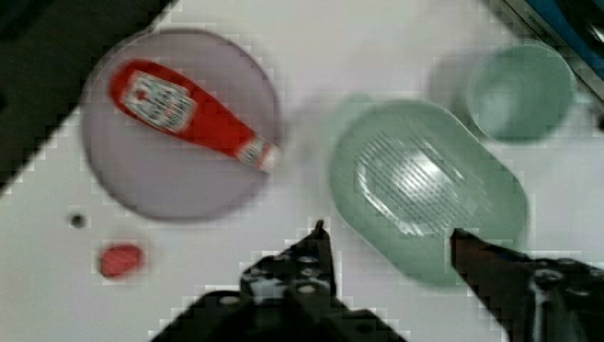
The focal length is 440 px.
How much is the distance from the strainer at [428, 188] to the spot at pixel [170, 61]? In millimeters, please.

363 mm or so.

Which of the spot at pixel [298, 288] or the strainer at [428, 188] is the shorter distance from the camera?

The spot at pixel [298, 288] is in front.

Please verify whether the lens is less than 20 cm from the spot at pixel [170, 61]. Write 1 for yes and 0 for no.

0

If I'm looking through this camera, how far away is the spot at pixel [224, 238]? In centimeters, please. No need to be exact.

Around 58 cm.

